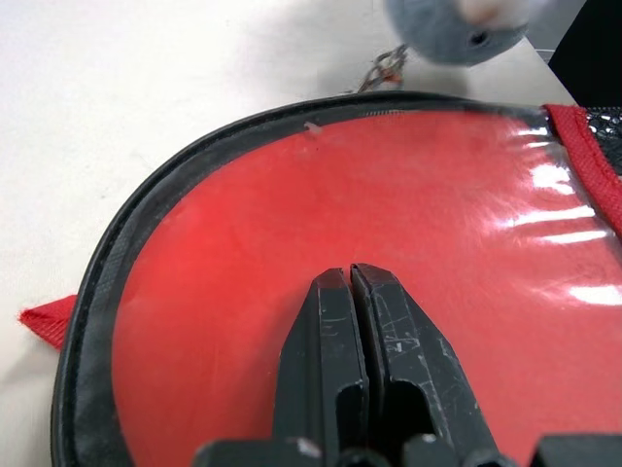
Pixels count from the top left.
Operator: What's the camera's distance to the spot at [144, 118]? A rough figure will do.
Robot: 18cm
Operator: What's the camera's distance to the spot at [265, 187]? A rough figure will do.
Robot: 13cm
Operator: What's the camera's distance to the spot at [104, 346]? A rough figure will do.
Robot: 10cm
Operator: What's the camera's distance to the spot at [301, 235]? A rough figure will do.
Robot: 12cm
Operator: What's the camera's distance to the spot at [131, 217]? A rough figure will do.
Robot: 12cm
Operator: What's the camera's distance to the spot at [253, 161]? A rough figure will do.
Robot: 14cm
